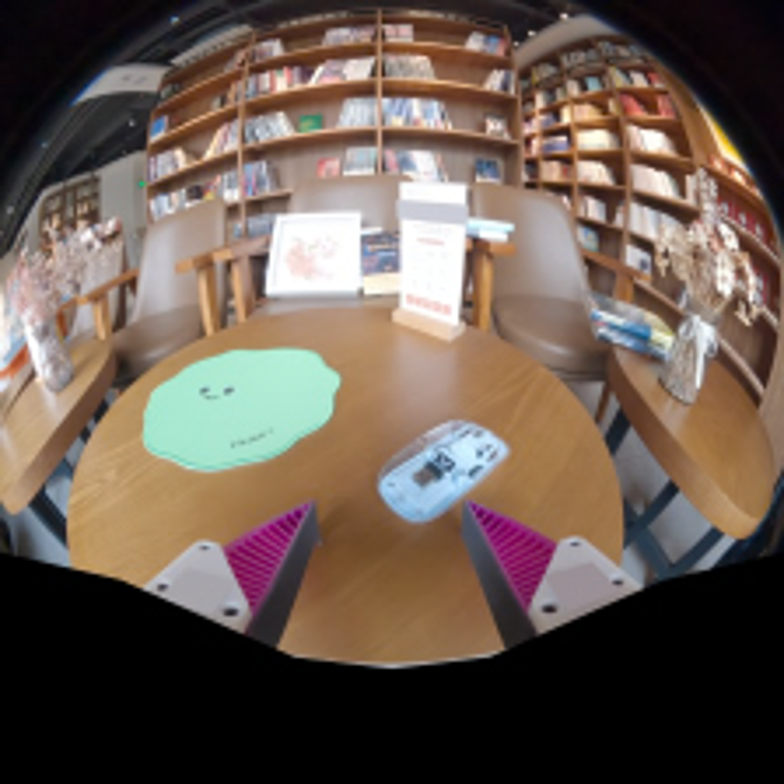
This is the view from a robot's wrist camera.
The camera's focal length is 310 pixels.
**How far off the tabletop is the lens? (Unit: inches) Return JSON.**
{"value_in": 7.7}

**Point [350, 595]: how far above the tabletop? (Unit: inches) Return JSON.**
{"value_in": 0.0}

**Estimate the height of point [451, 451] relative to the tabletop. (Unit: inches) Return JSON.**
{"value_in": 0.8}

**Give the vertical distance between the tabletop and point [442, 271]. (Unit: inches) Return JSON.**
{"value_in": 3.7}

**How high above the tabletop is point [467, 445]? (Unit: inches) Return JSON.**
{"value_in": 0.8}

